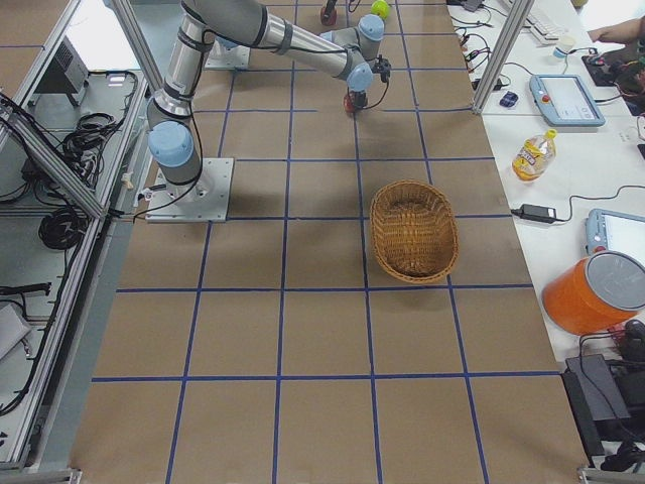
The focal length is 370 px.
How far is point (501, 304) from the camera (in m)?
1.03
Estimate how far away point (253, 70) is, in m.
1.53
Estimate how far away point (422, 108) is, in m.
1.42
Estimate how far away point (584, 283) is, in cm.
94.3
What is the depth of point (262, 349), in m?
0.98
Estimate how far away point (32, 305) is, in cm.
172.1
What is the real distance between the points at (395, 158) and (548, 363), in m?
0.76
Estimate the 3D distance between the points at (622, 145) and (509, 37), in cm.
68.5
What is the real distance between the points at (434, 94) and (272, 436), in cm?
130.8
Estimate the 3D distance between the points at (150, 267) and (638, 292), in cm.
129.4
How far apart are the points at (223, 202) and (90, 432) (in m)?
0.69
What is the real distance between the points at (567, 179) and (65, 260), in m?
2.25
